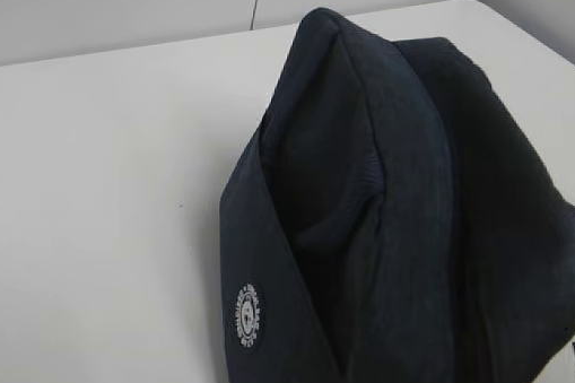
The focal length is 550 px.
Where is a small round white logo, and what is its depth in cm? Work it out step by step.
Position in the image: (247, 315)
Endpoints: (247, 284), (247, 347)
Size in the image = 347 - 284 = 63 px
Real size: about 3.7 cm
Depth = focal length * real size / size in the image = 550 * 3.7 / 63 = 32.3 cm
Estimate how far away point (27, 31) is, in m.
0.532
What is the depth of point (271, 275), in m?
0.317
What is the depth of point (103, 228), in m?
0.419
